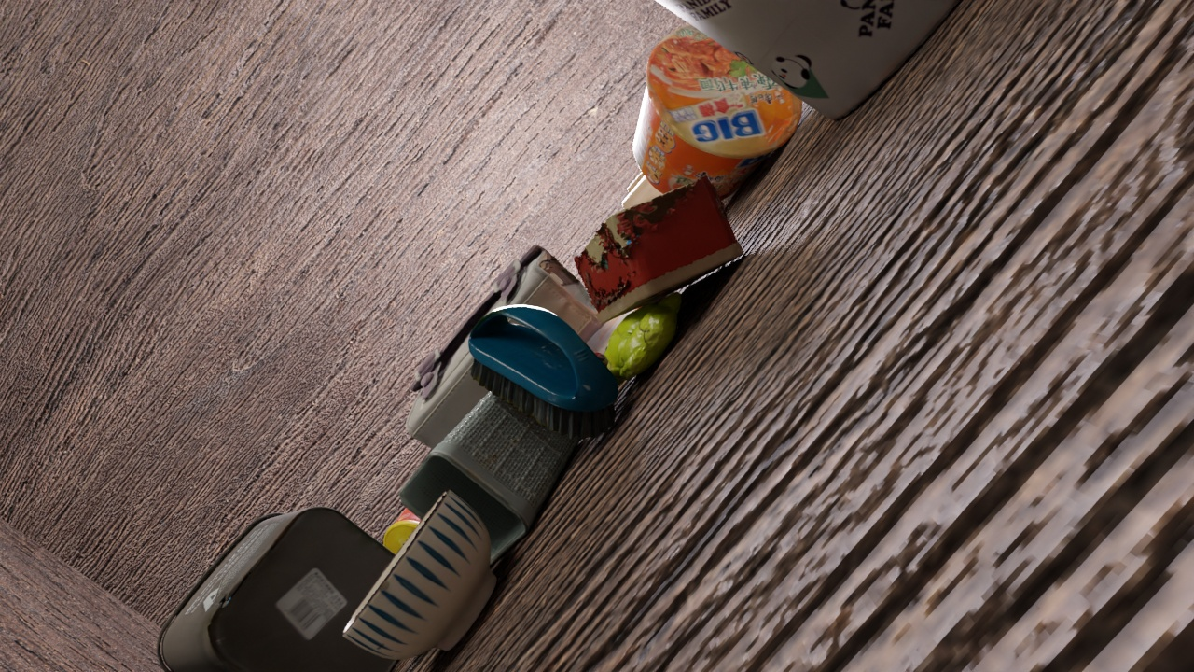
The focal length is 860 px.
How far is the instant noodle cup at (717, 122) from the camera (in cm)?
83.0
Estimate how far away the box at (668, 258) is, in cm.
65.3
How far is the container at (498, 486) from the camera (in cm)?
66.4
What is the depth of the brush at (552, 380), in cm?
61.4
